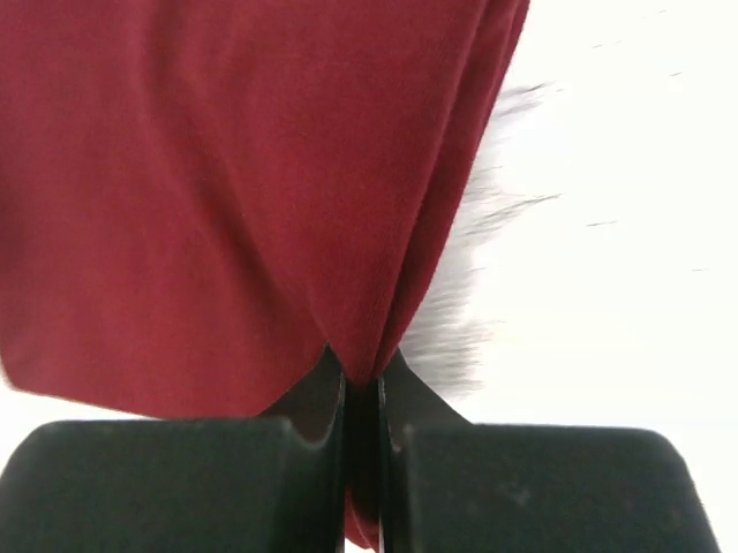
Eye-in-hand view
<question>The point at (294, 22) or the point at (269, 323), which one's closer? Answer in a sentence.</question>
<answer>For the point at (269, 323) versus the point at (294, 22), closer to the camera is the point at (294, 22).</answer>
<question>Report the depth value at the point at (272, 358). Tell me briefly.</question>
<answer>The camera depth at the point at (272, 358) is 17.0 centimeters.</answer>
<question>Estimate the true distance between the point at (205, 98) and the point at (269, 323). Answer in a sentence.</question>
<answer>The point at (205, 98) and the point at (269, 323) sit about 8.2 centimeters from each other.</answer>
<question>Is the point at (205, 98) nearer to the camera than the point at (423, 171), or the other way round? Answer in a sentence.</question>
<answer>The nearer to the camera, of the point at (423, 171) and the point at (205, 98), is the point at (423, 171).</answer>
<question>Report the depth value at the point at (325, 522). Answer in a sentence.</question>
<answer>The picture puts the point at (325, 522) at a depth of 6.1 centimeters.</answer>
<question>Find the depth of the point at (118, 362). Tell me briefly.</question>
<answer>The depth of the point at (118, 362) is 20.7 centimeters.</answer>
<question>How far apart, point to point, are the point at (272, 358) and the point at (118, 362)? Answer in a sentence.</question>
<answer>In the real scene, the point at (272, 358) and the point at (118, 362) are separated by 8.8 centimeters, point to point.</answer>
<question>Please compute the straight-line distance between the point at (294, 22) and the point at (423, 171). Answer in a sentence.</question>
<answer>Between the point at (294, 22) and the point at (423, 171), the distance is 6.2 centimeters.</answer>
